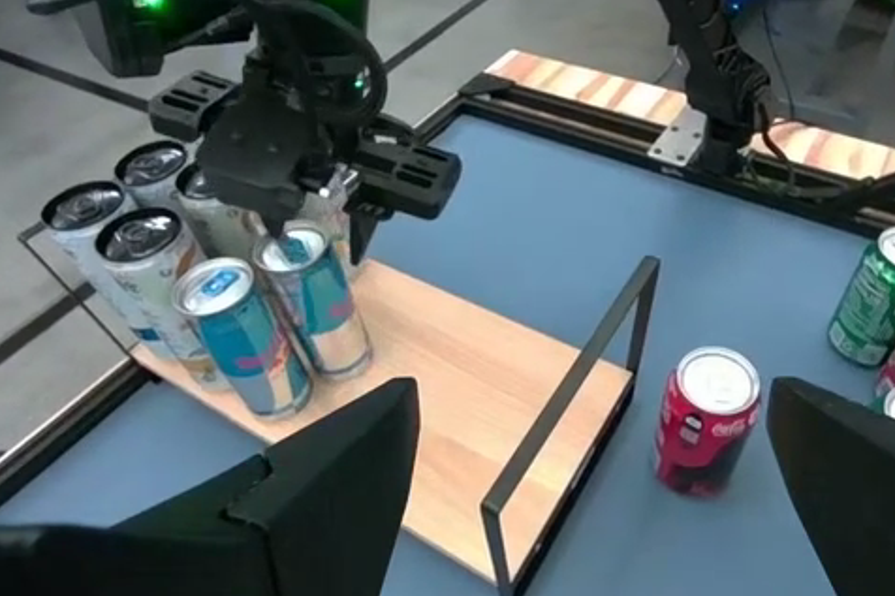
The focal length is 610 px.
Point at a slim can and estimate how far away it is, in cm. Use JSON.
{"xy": [296, 258], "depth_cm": 43.3}
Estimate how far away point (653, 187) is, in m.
0.758
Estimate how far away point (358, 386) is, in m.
0.522
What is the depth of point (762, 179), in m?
0.722
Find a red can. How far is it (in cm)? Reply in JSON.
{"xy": [713, 386], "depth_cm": 41.0}
